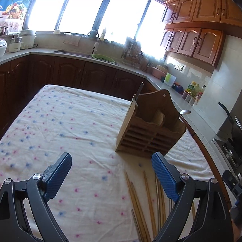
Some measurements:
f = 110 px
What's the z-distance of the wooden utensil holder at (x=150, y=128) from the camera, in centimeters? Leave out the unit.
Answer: 25.3
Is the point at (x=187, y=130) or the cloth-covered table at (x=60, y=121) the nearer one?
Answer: cloth-covered table at (x=60, y=121)
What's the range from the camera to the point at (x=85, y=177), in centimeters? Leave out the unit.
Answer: 20.9
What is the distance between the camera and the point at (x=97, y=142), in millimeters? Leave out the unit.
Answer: 297
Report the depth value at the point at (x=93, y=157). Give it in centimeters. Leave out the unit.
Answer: 25.5
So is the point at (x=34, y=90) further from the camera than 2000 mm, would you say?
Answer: No.
